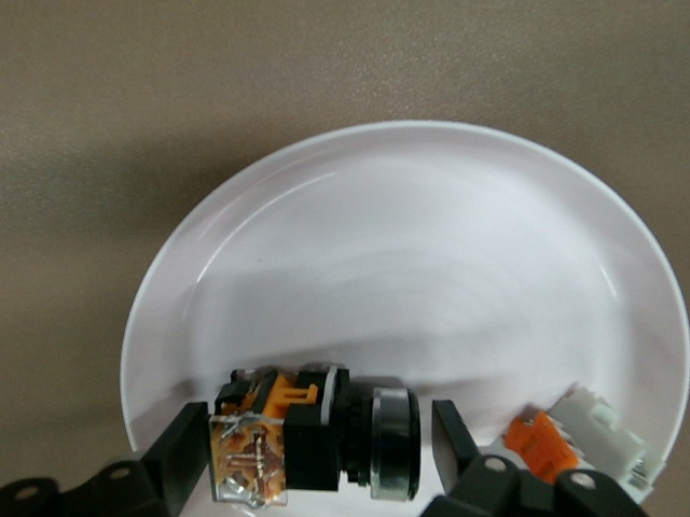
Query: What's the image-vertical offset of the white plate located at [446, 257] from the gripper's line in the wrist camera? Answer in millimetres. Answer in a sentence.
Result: In the end effector frame, the vertical misalignment between the approach axis and the white plate is 63 mm up.
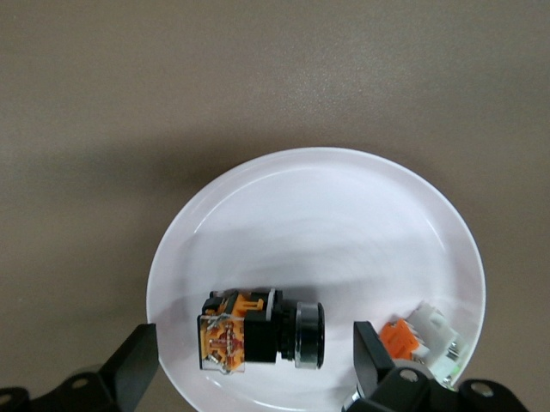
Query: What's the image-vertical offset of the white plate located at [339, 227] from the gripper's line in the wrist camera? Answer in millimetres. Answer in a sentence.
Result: In the end effector frame, the vertical misalignment between the approach axis and the white plate is 45 mm up.
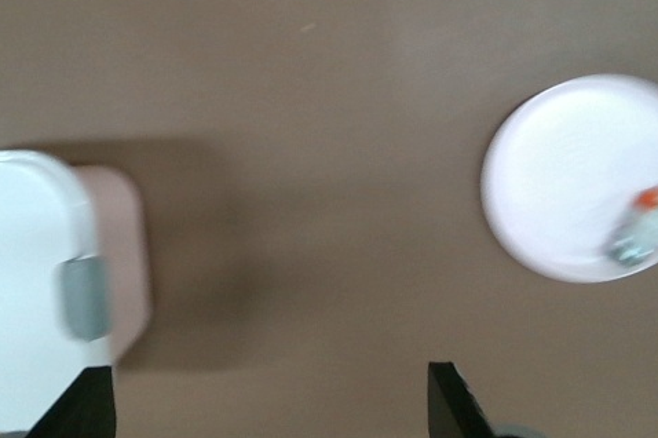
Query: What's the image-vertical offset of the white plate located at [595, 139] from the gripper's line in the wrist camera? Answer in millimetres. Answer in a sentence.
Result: In the end effector frame, the vertical misalignment between the approach axis and the white plate is 59 mm up.
